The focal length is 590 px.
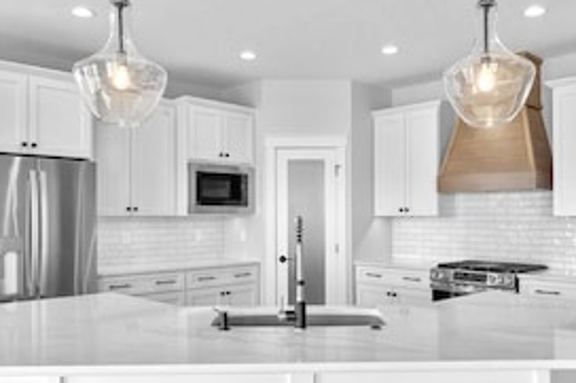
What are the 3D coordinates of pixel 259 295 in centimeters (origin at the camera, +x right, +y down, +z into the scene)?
(-27, 102, 576)

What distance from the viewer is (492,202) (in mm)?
5455

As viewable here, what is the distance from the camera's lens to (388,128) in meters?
5.95

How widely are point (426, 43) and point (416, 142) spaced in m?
1.29

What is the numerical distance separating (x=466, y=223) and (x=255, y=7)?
3027 millimetres

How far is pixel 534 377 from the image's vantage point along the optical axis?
2.02 meters

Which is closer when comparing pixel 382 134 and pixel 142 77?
pixel 142 77

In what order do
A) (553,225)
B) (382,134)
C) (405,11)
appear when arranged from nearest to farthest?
(405,11) → (553,225) → (382,134)

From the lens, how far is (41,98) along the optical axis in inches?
174

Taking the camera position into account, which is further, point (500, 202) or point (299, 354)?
point (500, 202)

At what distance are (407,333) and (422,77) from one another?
13.2 ft

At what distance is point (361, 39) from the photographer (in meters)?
4.56

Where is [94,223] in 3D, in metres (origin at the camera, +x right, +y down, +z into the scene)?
(-1.48, 0.25, 4.60)

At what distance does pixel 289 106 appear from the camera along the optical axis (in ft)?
19.3

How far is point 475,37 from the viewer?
4354 mm

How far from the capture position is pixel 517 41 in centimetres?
460

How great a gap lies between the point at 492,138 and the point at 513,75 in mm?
2616

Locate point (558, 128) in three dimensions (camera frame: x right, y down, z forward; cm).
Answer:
(216, -51, 462)

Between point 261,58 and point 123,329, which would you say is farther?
point 261,58

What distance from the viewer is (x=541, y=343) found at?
2056mm

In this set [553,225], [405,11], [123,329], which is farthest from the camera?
[553,225]

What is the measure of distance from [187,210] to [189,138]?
66 cm

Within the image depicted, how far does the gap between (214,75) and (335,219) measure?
5.96 feet
